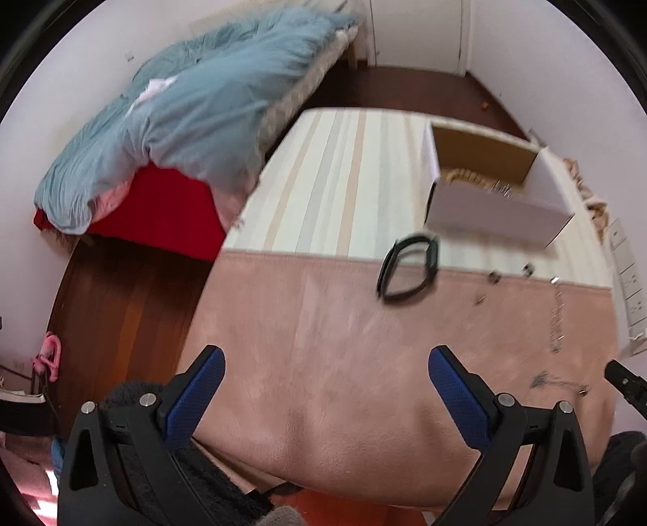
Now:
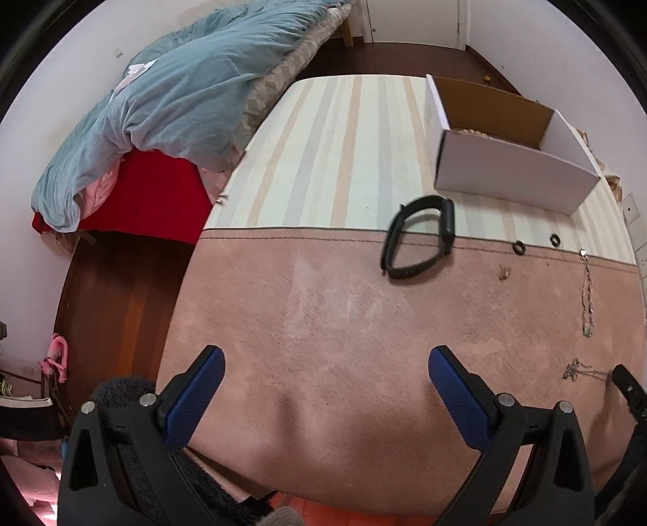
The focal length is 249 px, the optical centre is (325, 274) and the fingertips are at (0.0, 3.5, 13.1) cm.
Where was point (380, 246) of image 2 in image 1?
[377, 274]
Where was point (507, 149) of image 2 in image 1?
[488, 197]
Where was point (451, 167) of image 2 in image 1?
[439, 209]
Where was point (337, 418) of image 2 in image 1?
[339, 415]
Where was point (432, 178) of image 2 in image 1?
[423, 217]
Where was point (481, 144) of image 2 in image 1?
[466, 192]
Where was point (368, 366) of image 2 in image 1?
[365, 373]
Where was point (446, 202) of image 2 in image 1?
[432, 240]
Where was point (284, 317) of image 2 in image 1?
[296, 330]
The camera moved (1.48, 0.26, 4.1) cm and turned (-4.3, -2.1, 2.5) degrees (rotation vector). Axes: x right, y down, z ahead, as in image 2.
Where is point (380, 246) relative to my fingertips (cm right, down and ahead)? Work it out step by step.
In image 1: (377, 274)
Lens distortion: small
Corrected for the turn = (377, 274) rotated by (4.3, 2.1, -2.5) degrees = (386, 253)
Parallax in y = 253 − 246 = 7 px, too small to triangulate
Estimated depth ≈ 19.9 cm
Right of the camera = (x − centre x) × depth ÷ focal length = (380 − 325) × 19.9 ÷ 249 = 4.4 cm
Down from the camera = (y − centre y) × depth ÷ focal length = (246 − 274) × 19.9 ÷ 249 = -2.2 cm
From the fingertips = (right, down, depth) − fingertips = (4.4, -2.2, 19.9) − (0.0, 3.5, 13.1) = (4.4, -5.7, 6.8) cm
Between the fingers? no
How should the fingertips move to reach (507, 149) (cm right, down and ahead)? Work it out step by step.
In image 1: (488, 197)
Lens distortion: too large to triangulate
Estimated depth ≈ 13.9 cm
Right of the camera ≈ 14.5 cm
Down from the camera ≈ -9.9 cm
From the fingertips = (right, down, depth) − fingertips = (14.5, -9.9, 13.9) − (0.0, 3.5, 13.1) = (14.5, -13.4, 0.8) cm
Between the fingers? no
